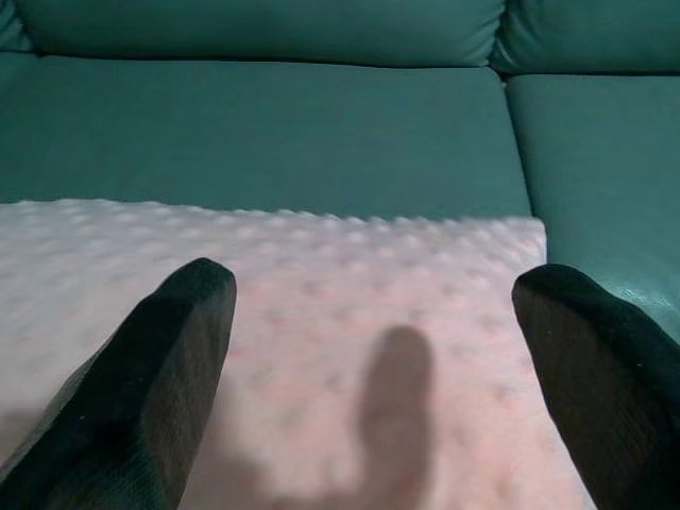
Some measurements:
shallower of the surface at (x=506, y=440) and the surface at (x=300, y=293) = The surface at (x=506, y=440).
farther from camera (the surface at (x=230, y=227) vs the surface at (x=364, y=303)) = The surface at (x=230, y=227).
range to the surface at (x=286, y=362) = 5.9 inches.
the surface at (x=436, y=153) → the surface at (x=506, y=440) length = 10.7 inches.
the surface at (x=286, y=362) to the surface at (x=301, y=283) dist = 1.3 inches.
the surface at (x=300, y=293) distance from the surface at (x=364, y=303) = 1.0 inches.
